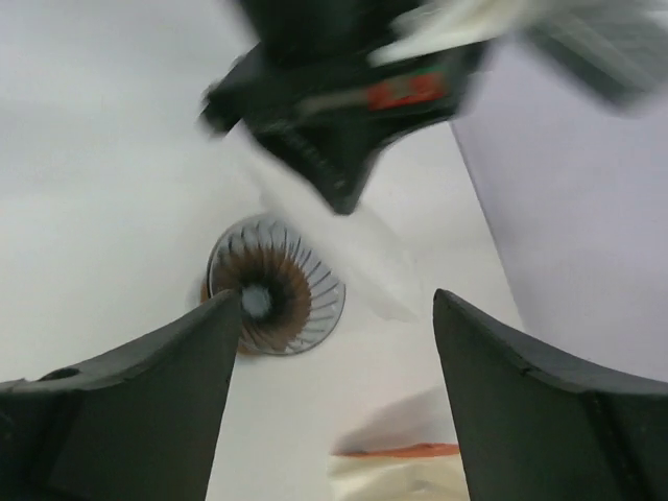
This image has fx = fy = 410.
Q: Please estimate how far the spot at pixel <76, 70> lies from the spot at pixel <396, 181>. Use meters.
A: about 0.416 m
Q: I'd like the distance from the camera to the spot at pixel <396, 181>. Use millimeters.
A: about 604 mm
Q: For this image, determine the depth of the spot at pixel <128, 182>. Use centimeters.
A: about 43.2 cm
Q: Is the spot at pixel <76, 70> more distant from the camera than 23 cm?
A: yes
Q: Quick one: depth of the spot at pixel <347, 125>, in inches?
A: about 6.8 in
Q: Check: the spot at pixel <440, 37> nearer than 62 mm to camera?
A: no
